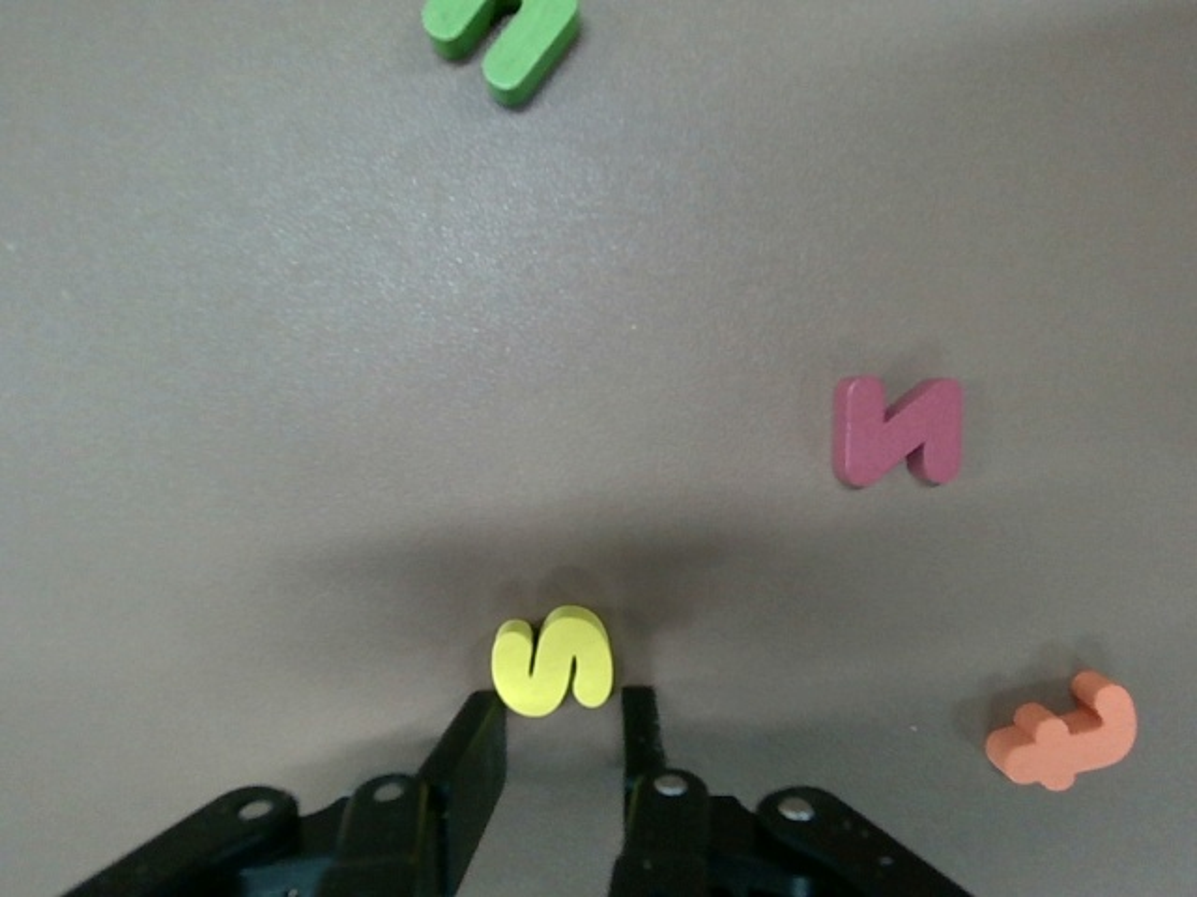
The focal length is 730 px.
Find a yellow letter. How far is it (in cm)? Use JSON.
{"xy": [530, 673], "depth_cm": 14.8}
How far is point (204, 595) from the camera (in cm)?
15.1
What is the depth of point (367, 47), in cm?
14.4
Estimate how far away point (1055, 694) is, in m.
0.16
